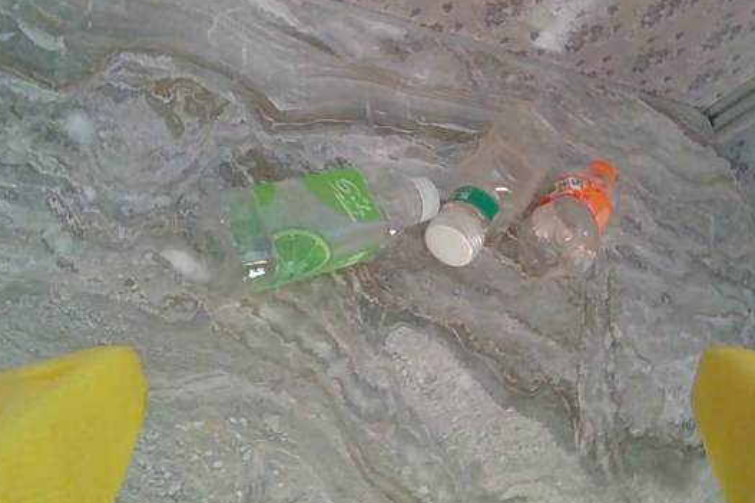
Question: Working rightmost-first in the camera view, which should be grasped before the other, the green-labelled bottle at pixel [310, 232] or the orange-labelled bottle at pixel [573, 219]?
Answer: the orange-labelled bottle

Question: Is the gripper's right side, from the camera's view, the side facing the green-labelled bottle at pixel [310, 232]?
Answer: no

